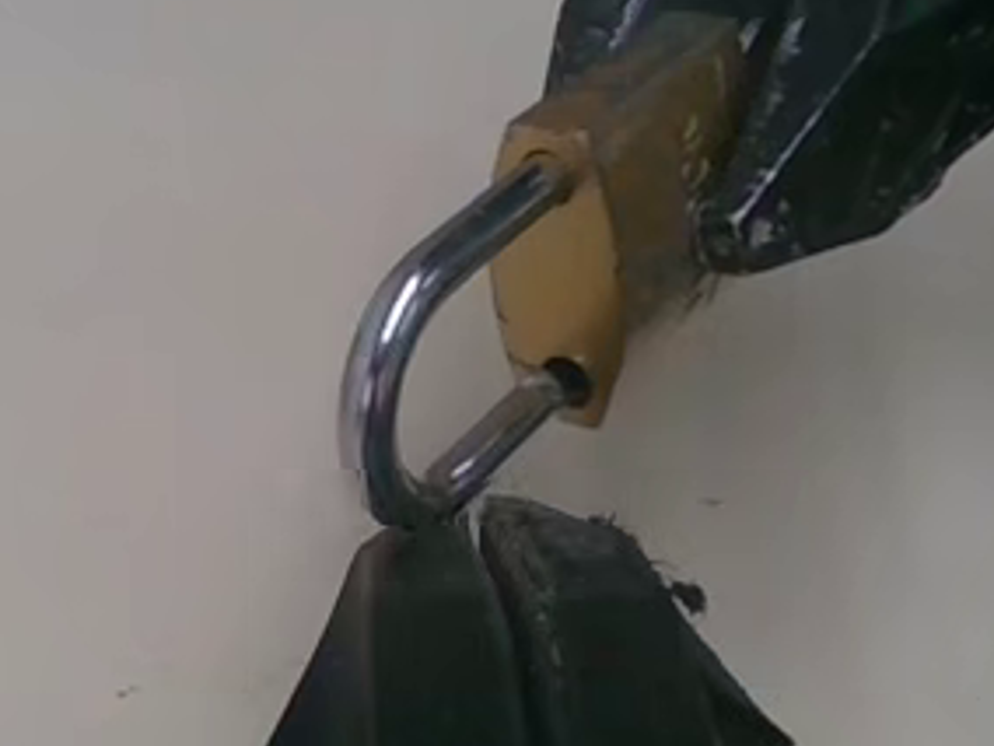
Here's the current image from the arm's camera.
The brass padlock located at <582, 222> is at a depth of 4 inches.
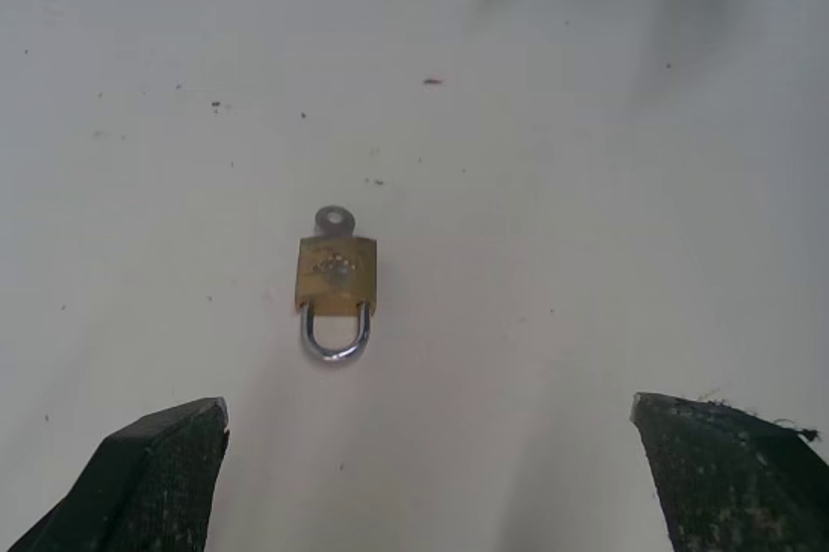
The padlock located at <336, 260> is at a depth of 7 inches.
